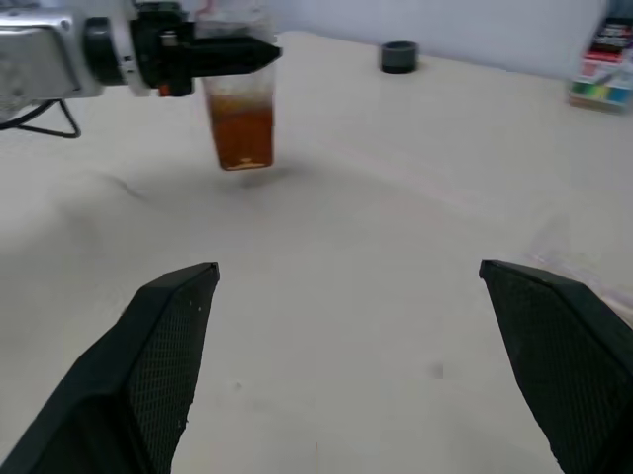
Check whether the distance from the camera to the amber drink @ column 242, row 133 is below 0.2 m.
A. No B. Yes
Answer: A.
Where along the depth axis is the surface at column 264, row 145, counting from the camera?
A. 0.38 m B. 0.78 m
Answer: A.
So how far away from us is the surface at column 591, row 407 in this picture?
A. 0.04 m B. 0.06 m
Answer: B.
Can you tell if the surface at column 241, row 400 is more than 0.09 m away from the camera?
A. Yes B. No
Answer: A.
Is the surface at column 135, row 68 less than 0.1 m from the camera?
A. No B. Yes
Answer: A.
